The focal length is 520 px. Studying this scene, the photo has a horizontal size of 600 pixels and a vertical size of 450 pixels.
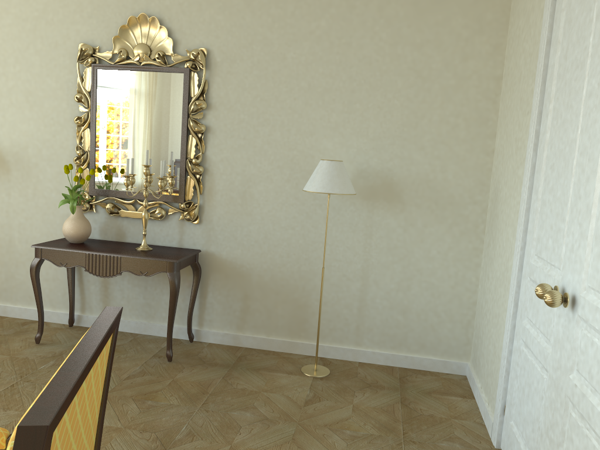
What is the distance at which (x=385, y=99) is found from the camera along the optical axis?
384cm

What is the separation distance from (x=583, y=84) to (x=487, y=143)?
5.30ft

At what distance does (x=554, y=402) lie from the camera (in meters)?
2.15

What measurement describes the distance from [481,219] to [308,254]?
1319mm

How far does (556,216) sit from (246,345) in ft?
8.72

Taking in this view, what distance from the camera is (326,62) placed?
12.7 ft

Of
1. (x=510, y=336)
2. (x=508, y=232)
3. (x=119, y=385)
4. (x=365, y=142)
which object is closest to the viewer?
(x=510, y=336)

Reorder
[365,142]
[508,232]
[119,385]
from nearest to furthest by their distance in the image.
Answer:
[508,232], [119,385], [365,142]

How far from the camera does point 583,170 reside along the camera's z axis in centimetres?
206

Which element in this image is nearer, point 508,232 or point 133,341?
point 508,232

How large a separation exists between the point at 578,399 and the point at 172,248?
302 centimetres

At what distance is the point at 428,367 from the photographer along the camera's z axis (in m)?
3.99

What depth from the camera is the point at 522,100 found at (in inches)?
121

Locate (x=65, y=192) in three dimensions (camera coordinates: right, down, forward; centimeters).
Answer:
(-196, -27, 434)

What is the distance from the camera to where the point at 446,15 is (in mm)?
3712

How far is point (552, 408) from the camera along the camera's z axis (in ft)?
7.10

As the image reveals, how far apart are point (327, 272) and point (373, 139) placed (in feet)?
3.56

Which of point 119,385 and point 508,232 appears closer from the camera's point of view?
point 508,232

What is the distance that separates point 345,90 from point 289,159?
0.66m

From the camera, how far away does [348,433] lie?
2987 mm

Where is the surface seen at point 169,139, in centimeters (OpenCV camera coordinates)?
(-103, -68, 409)

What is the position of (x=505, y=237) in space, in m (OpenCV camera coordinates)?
(1.26, 0.08, 3.19)

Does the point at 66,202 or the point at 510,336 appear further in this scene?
the point at 66,202
